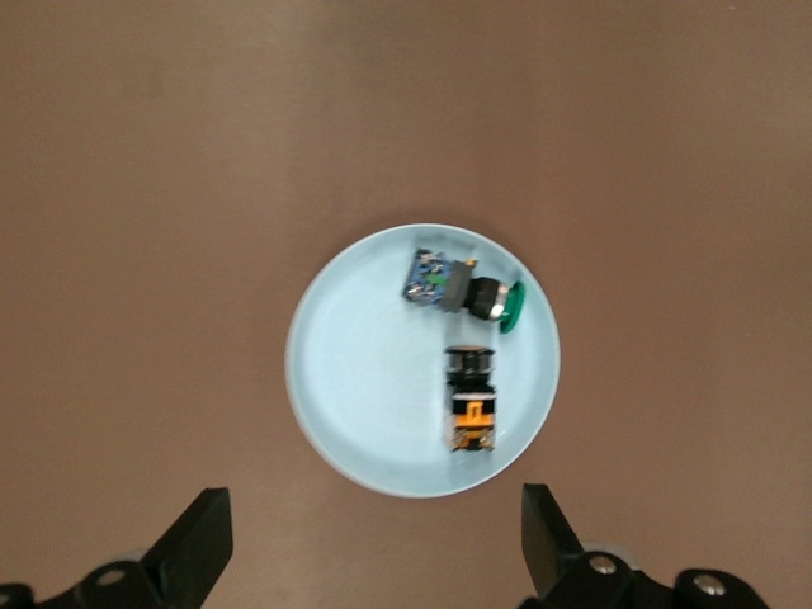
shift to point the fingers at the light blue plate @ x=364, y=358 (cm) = 2.1 to the left and 1.3 up
